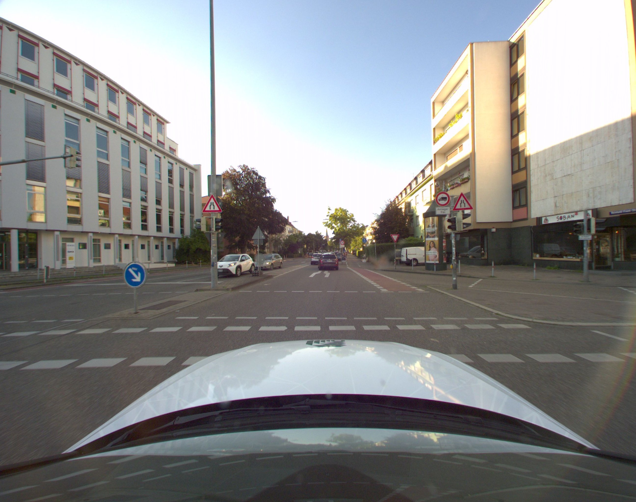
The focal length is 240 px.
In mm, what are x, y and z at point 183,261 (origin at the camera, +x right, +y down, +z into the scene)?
(-20285, 1683, 34636)

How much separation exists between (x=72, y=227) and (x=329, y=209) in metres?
36.8

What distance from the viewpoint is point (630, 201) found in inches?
462

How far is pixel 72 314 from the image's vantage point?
6390mm

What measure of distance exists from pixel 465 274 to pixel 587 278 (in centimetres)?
538

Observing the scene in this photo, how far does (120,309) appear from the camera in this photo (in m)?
6.86

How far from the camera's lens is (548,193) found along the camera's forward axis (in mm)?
16017

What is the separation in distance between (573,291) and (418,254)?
13.8m

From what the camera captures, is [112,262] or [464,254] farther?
[112,262]

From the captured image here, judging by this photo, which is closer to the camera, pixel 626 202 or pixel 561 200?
pixel 626 202

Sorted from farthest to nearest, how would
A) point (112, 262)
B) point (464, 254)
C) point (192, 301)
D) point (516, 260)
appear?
point (112, 262) → point (464, 254) → point (516, 260) → point (192, 301)

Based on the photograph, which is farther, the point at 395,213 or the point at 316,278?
the point at 395,213

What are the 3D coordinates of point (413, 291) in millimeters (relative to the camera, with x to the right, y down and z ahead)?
(3624, 1643, 9474)

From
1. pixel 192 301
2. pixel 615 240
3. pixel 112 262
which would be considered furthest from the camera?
pixel 112 262

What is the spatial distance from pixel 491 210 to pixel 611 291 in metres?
11.3

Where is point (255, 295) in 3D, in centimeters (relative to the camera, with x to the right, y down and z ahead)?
(-246, 165, 868)

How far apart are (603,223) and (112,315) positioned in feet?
71.3

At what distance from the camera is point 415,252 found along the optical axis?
73.3ft

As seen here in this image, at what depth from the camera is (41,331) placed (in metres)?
4.89

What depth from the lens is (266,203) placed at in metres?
41.3

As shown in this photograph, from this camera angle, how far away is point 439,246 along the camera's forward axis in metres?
17.7

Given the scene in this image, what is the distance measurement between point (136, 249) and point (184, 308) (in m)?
29.2

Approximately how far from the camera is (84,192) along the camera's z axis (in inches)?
938
